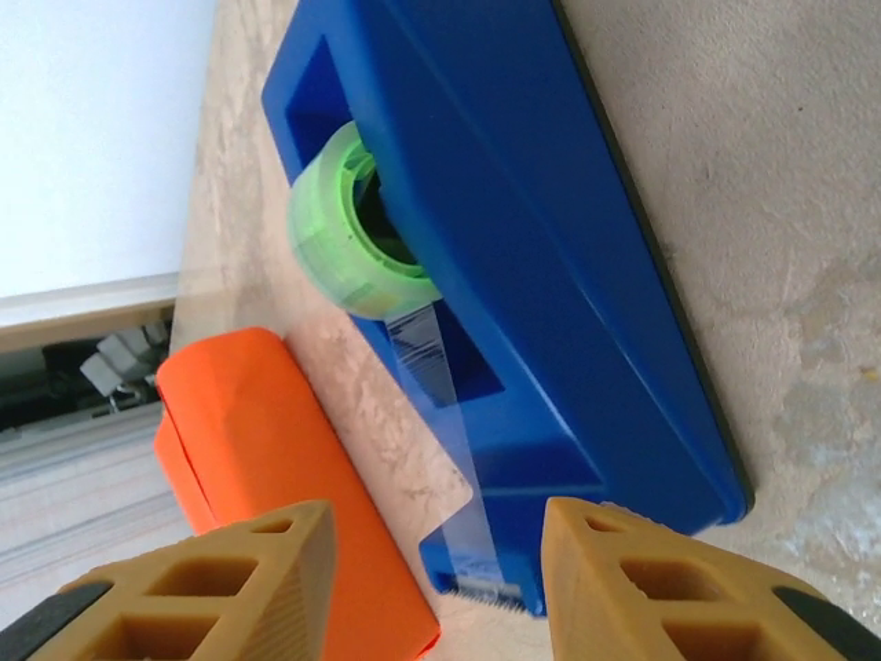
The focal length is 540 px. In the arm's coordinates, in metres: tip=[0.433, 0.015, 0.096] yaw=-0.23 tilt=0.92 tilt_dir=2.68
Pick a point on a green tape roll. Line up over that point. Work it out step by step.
Green tape roll: pixel (351, 227)
Spot straight below the gripper: (574, 457)
Error right in the picture ≈ -0.038 m
Error up in the picture ≈ 0.048 m
Picture right, in the arm's axes = (cos(yaw), sin(yaw)) = (cos(-0.23), sin(-0.23)) = (0.974, -0.228)
Picture up, in the arm's axes = (-sin(yaw), cos(yaw)) = (0.228, 0.974)
Move = error right × picture right + error up × picture up = -0.038 × (0.974, -0.228) + 0.048 × (0.228, 0.974) = (-0.026, 0.055) m
Goal = tip + move = (0.433, 0.015) + (-0.026, 0.055) = (0.407, 0.070) m
Length of the move = √((-0.026)² + 0.055²) = 0.061 m
Lined up already (within 0.02 m)? 0.061 ≥ 0.02, so no
